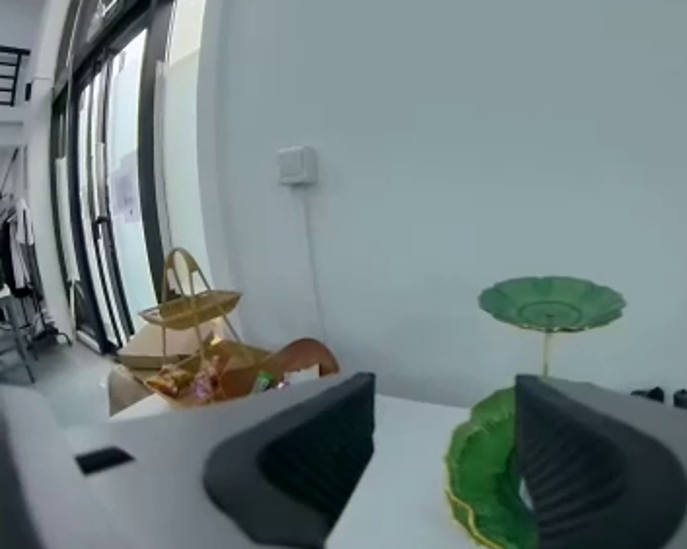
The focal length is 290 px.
Query: Please tell me the depth of the spot at pixel x=547, y=67 as seen from the camera.
[A] 80mm
[B] 374mm
[C] 807mm
[D] 173mm
Result: [B] 374mm
Query: Please tell me the depth of the spot at pixel x=481, y=160 as seen from the camera.
[A] 324mm
[B] 494mm
Result: [B] 494mm
Query: Please tell me the depth of the spot at pixel x=259, y=372 as seen from the camera.
[A] 696mm
[B] 400mm
Result: [A] 696mm
Query: Please tell me the depth of the spot at pixel x=639, y=292 as seen from the camera.
[A] 394mm
[B] 659mm
[C] 235mm
[D] 140mm
Result: [A] 394mm
Query: Please tell me the depth of the spot at pixel x=608, y=273 as seen from the camera.
[A] 93mm
[B] 254mm
[C] 421mm
[D] 154mm
Result: [C] 421mm
